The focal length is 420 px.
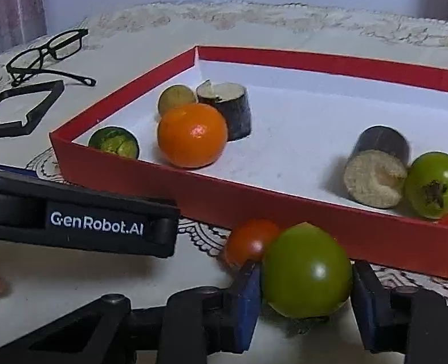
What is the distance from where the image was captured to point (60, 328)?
0.082 m

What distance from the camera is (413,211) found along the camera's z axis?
20.4 centimetres

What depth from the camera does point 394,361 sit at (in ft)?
0.455

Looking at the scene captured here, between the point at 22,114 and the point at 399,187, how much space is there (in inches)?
13.63

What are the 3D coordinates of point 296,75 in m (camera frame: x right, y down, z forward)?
(0.058, -0.088, 0.340)

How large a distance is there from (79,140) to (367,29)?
405 mm

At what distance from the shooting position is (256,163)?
0.849ft

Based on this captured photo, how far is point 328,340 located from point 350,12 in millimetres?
595

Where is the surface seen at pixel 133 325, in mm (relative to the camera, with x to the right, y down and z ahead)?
(-21, 32, 90)

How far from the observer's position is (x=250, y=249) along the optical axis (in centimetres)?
17.3

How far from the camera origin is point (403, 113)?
11.55 inches

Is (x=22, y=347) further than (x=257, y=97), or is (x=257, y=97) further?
(x=257, y=97)

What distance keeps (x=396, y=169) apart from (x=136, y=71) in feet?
1.061

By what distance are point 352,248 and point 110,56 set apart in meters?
0.435

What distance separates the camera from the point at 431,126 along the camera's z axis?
0.275 m

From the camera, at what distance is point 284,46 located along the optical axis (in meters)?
0.471

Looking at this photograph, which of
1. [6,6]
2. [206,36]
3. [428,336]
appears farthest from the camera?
[6,6]

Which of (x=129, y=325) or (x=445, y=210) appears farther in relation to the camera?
(x=445, y=210)

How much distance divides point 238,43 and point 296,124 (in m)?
0.239

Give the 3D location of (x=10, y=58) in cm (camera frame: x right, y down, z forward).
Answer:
(-34.0, -18.5, 58.8)

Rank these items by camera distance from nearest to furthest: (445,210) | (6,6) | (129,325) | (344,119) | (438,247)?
(129,325) → (438,247) → (445,210) → (344,119) → (6,6)

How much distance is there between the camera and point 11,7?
1137 millimetres

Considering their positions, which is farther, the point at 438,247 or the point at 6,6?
the point at 6,6
